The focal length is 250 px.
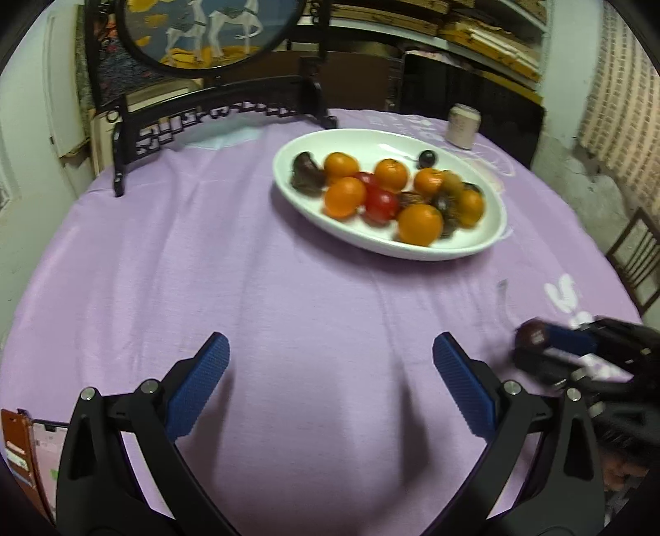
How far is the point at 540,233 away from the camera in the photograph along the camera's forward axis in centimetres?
26.1

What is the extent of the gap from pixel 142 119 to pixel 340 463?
1.522 feet

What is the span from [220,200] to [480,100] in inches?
49.57

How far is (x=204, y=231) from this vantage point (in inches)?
8.32

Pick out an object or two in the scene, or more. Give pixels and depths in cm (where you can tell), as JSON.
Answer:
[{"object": "brown wallet", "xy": [25, 450]}, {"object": "cherry", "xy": [532, 334], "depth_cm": 11.4}, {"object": "dish", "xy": [342, 227], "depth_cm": 17.2}, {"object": "wooden chair", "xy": [635, 256]}]

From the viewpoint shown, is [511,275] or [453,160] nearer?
[511,275]

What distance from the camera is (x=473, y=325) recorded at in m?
0.168

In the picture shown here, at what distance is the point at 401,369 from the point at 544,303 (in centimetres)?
17.7

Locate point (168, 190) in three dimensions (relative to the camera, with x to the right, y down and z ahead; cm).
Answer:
(-19.8, -8.8, 25.7)

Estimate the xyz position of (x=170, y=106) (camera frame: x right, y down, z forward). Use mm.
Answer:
(-245, -239, 277)

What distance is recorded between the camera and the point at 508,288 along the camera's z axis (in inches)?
7.69

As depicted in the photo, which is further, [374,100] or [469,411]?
[374,100]

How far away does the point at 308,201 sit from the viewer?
0.765 feet

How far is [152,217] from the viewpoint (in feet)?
0.731

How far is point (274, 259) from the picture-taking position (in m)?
0.196

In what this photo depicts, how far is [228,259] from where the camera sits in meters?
0.192

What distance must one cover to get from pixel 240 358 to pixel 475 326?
6.62 inches

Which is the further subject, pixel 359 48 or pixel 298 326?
pixel 359 48
